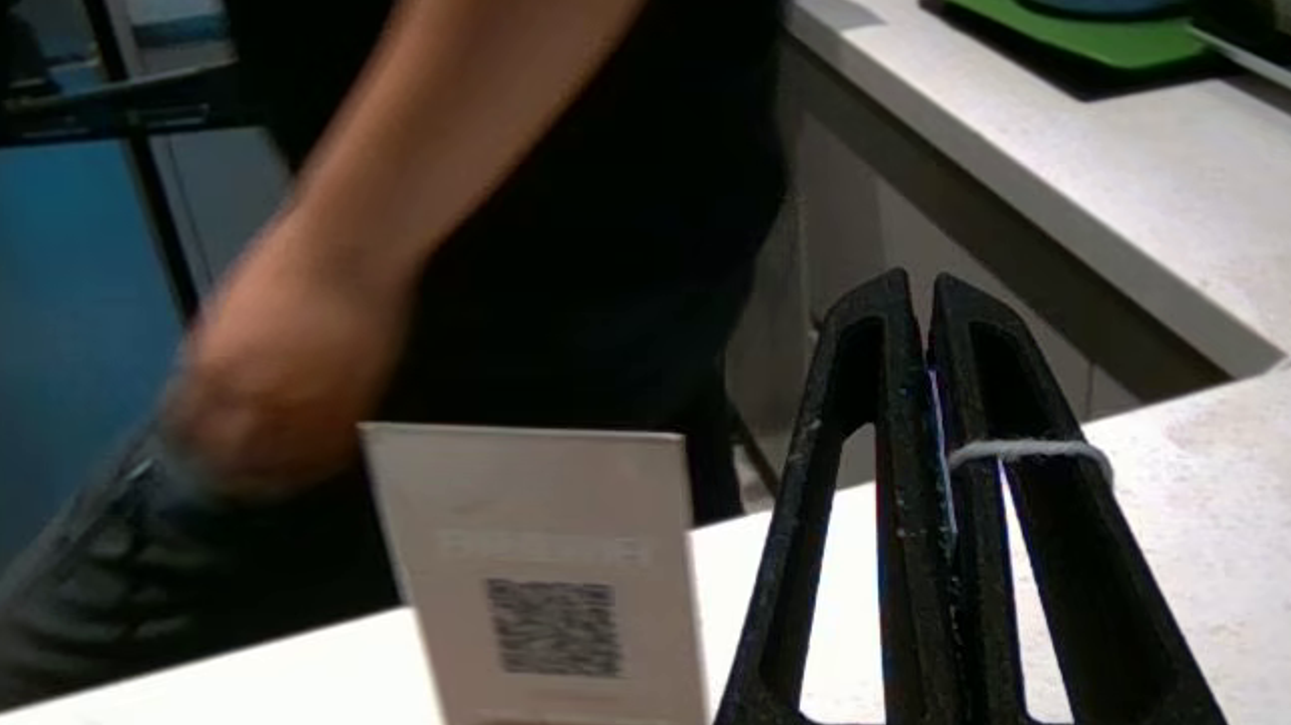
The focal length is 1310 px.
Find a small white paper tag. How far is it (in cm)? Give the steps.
Location: (536, 515)
Edge pixels: (409, 597), (692, 597)
Apparent size = 692 - 409 = 283 px
Physical size ~ 9.8 cm
Depth = focal length * physical size / apparent size = 1310 * 9.8 / 283 = 45.4 cm
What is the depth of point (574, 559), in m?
0.43
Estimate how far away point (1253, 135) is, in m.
0.97
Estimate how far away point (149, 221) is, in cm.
158.9
